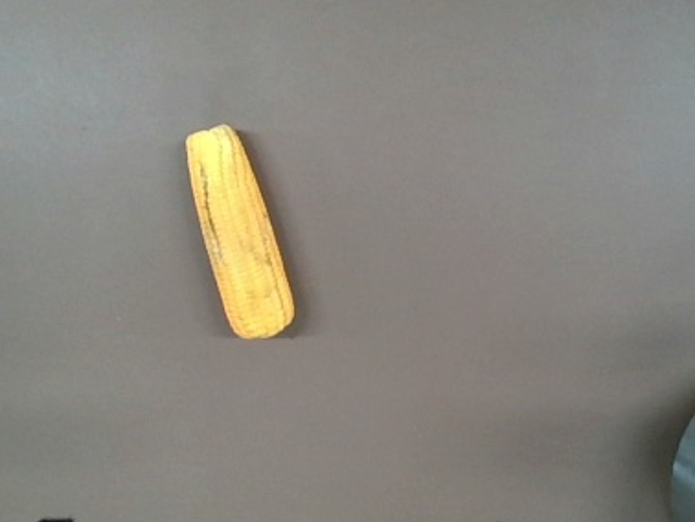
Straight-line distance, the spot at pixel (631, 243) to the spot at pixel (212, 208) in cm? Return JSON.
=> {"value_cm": 31.2}
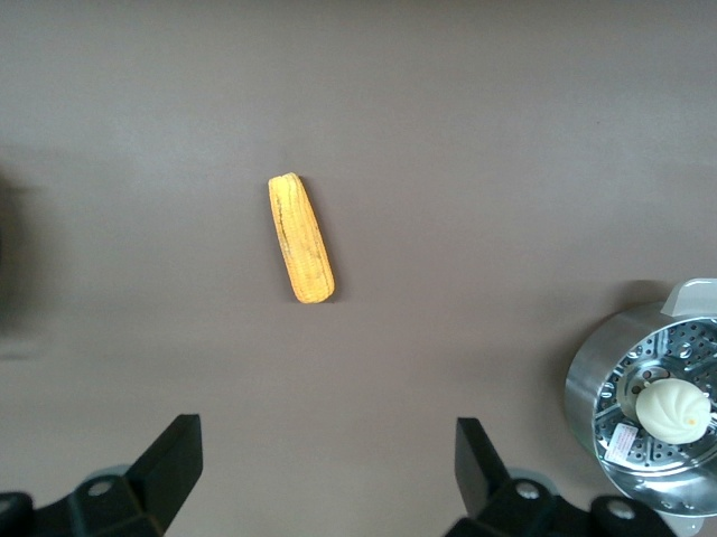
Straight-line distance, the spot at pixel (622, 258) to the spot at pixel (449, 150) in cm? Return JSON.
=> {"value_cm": 25.3}
